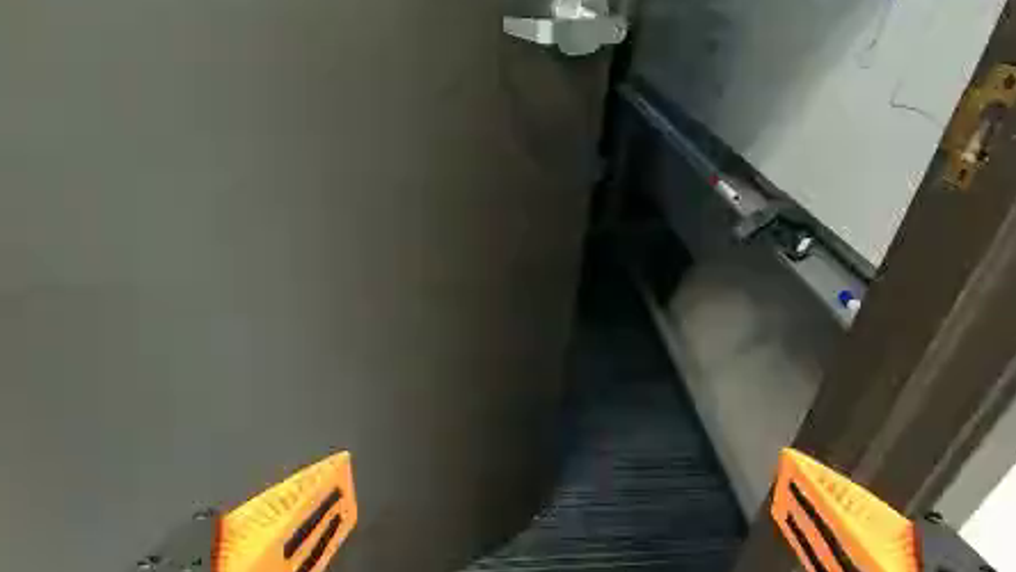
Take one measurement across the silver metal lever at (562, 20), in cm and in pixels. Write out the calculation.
Actual size ≈ 8.0 cm
Endpoints: (549, 0), (585, 56)
Size in the image = √((585 − 549)² + (56 − 0)²) = 67 px
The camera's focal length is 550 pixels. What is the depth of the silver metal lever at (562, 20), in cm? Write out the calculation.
Depth = focal length × actual size / size in the image = 550 × 8.0 / 67 = 65.7 cm
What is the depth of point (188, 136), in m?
0.455
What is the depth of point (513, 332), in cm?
87.7
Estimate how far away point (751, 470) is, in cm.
133.3
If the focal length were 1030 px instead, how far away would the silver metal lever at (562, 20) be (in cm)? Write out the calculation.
Depth = focal length × actual size / size in the image = 1030 × 8.0 / 67 = 123.0 cm
